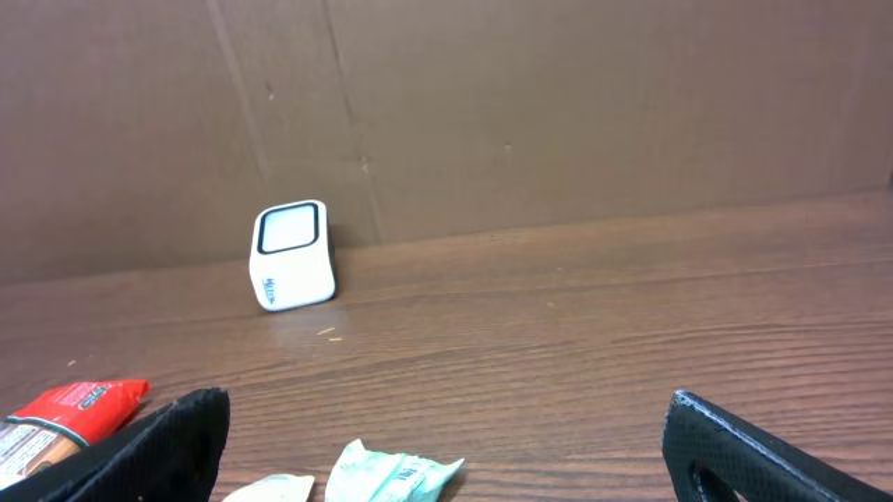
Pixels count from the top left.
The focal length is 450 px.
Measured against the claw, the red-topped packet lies left.
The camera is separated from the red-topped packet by 35.8 cm.
